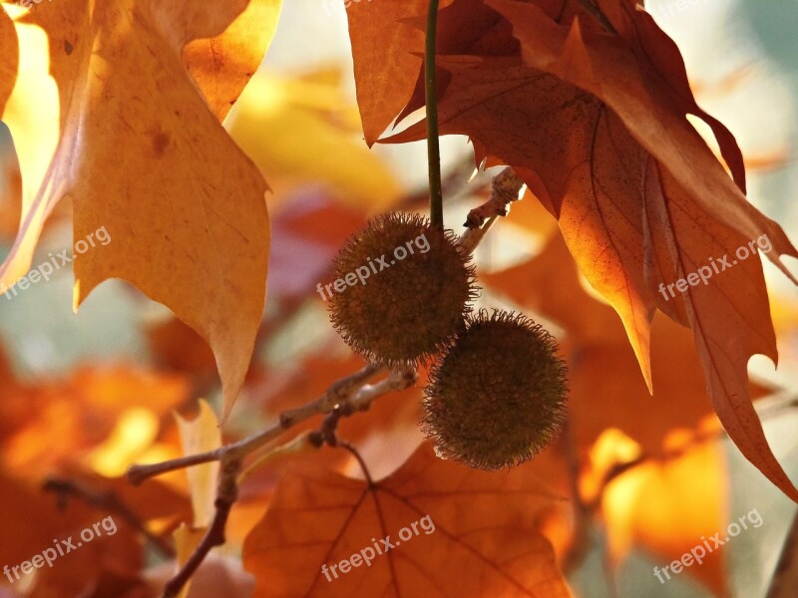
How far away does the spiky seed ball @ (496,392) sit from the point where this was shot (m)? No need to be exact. 0.25 m
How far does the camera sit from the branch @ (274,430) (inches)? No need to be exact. 11 in
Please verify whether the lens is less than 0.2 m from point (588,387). no
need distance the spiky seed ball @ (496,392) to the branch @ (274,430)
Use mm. 51 mm
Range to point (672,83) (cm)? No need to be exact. 23 cm
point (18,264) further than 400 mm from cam no
